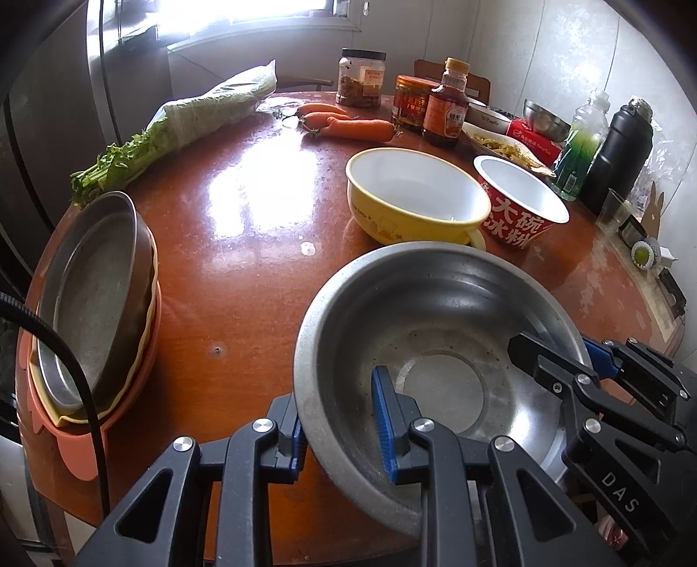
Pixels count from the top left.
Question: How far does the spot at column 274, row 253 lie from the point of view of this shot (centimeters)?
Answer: It's roughly 18.5 cm from the lens.

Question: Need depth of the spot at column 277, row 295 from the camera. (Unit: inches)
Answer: 6.5 in, roughly.

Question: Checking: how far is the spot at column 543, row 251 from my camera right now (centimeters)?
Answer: Estimated at 22.4 cm.

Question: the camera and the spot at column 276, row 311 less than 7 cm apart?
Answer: Nope.

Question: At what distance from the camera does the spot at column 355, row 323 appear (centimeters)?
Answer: Maybe 13.0 cm.

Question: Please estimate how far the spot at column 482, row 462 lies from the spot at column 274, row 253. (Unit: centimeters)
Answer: 17.5 cm

